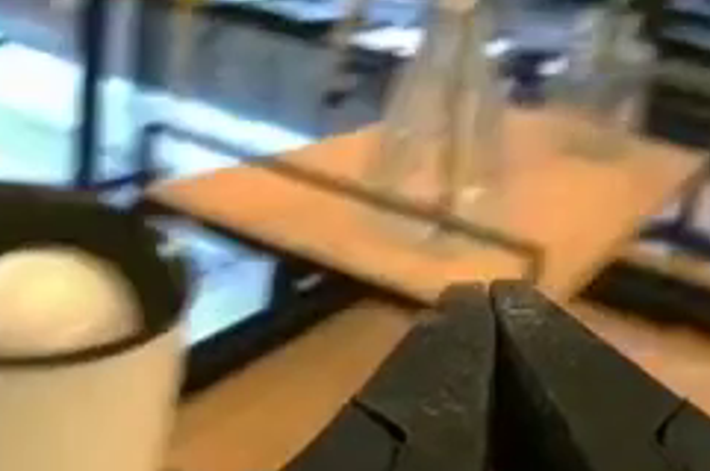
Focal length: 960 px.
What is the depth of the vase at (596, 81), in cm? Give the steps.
Physical size ≈ 6.2 cm
Opposite edges: (558, 74), (645, 92)
Size in pixels = √((645 - 558)² + (92 - 74)²) = 89 px
Depth = focal length × physical size / size in pixels = 960 × 6.2 / 89 = 66.9 cm
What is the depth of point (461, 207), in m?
0.43
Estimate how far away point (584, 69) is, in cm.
67.2
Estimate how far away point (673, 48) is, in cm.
120.9
